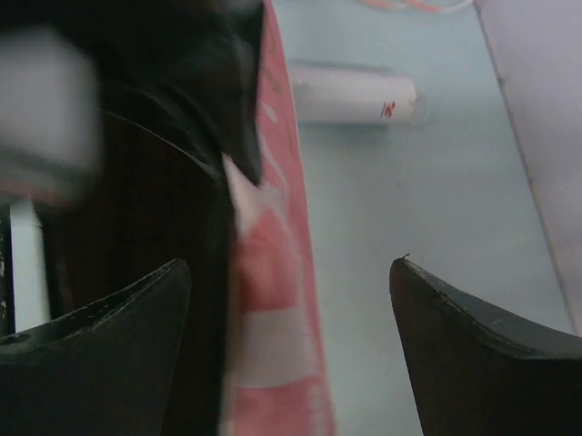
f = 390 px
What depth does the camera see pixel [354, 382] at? In this image, the depth of pixel [354, 382] is roughly 45.4 cm.
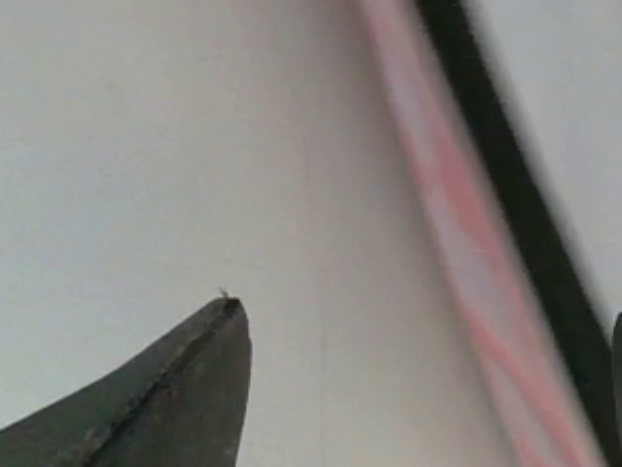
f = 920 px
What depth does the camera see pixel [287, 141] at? In this image, the depth of pixel [287, 141] is roughly 29.7 cm.
